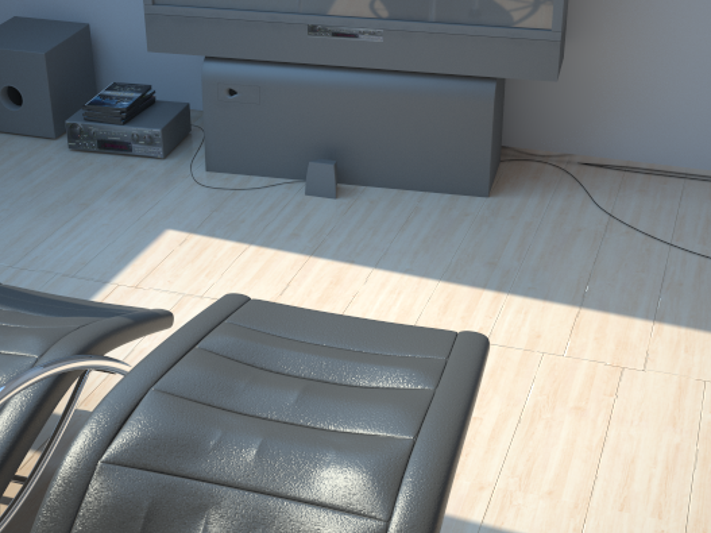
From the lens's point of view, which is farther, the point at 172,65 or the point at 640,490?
the point at 172,65

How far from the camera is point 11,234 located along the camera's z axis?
15.0 feet

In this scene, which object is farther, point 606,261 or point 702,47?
point 702,47

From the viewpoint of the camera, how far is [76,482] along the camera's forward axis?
7.09 ft

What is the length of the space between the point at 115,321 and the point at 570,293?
1764 millimetres

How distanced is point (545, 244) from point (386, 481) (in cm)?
251

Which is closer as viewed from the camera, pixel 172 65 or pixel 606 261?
pixel 606 261

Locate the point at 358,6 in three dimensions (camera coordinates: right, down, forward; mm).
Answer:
(11, -1018, 4684)

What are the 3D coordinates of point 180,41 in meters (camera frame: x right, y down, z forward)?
(-0.72, -0.92, 4.91)

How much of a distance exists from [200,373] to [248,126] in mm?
2709

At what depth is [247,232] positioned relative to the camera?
4.57 metres

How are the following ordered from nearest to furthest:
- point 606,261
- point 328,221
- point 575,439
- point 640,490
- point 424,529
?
point 424,529 → point 640,490 → point 575,439 → point 606,261 → point 328,221

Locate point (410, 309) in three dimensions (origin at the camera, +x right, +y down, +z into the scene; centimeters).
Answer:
(19, 15, 404)

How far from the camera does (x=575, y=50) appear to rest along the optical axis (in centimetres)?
496

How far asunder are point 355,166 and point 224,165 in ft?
1.87

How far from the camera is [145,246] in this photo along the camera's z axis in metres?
4.47

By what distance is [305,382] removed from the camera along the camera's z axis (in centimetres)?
240

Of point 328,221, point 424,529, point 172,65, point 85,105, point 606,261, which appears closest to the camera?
point 424,529

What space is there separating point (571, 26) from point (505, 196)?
29.8 inches

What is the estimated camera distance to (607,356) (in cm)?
377

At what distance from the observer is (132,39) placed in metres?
5.60

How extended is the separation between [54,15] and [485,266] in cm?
262

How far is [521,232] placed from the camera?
4567 mm
